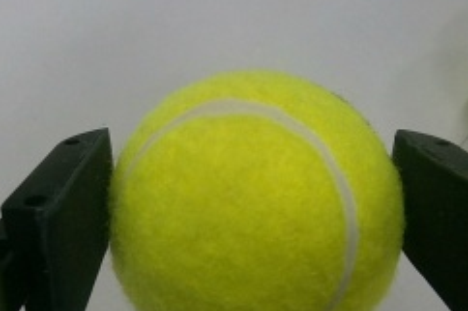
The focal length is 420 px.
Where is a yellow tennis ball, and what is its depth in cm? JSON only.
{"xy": [254, 219], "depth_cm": 8.0}
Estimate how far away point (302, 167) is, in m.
0.08
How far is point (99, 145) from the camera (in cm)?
10.0
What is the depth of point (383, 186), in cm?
9.0
